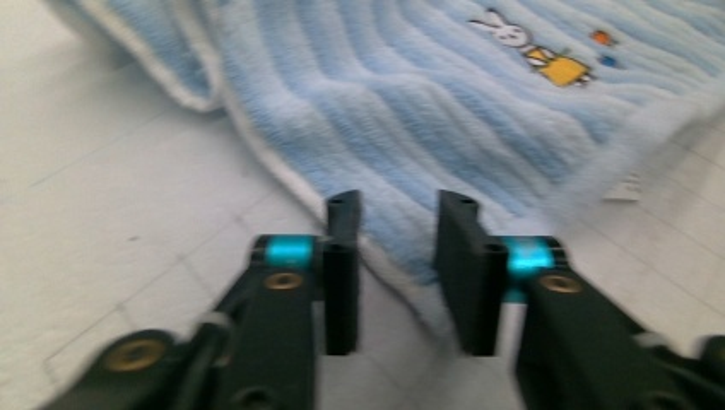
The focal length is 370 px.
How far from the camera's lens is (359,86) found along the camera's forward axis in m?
0.132

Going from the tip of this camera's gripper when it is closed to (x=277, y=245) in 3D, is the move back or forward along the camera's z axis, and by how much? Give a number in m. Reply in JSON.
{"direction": "back", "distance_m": 0.034}

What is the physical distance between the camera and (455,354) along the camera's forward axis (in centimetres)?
9.9

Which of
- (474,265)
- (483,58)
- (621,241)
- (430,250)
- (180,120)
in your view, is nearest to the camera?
(474,265)

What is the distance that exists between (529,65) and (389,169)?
0.094 m

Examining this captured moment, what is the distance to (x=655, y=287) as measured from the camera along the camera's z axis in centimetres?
11.1

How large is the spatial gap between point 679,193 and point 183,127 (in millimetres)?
181

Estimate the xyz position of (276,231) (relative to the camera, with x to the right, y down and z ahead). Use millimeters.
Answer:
(-27, 8, 114)

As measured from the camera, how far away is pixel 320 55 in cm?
14.5

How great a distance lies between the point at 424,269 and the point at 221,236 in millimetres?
63

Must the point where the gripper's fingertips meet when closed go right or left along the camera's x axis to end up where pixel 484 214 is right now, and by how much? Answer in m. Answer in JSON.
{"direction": "right", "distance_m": 0.025}

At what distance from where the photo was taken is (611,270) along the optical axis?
0.373ft

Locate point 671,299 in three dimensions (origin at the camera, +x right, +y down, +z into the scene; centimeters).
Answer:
(9.2, 2.8, 10.9)

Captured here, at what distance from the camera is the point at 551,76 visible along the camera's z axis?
0.159 m

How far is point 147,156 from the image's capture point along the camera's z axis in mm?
130

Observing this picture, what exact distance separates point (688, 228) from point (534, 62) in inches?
3.44

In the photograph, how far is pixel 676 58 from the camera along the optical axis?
16.6 cm

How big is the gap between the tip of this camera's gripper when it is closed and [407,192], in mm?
13

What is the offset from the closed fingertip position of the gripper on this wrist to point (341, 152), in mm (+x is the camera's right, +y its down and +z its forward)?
(-16, -24, 3)

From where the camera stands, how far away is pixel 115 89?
5.77 inches

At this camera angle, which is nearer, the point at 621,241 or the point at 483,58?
the point at 621,241

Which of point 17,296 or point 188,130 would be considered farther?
point 188,130

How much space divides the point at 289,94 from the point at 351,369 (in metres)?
0.091

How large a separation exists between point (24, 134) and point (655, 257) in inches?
8.65

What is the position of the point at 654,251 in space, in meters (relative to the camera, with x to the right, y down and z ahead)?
(0.093, 0.015, 0.118)

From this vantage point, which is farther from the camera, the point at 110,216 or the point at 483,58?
the point at 483,58

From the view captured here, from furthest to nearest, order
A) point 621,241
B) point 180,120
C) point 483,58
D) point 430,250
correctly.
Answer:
point 483,58
point 180,120
point 621,241
point 430,250
